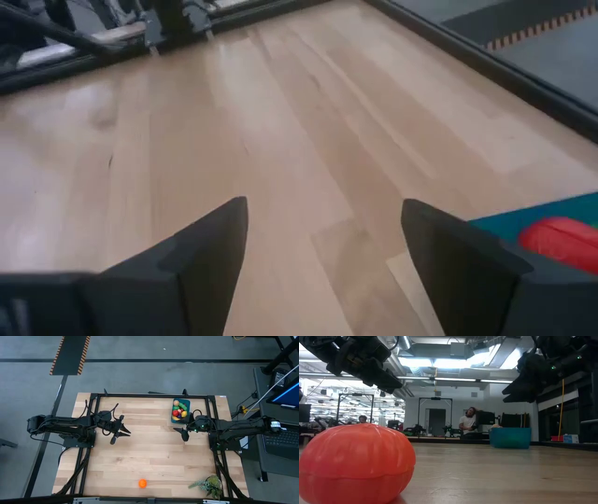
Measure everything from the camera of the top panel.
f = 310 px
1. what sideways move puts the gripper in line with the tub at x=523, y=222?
13.1 cm right, approximately.
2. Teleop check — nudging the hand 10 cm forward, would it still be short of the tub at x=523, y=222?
no
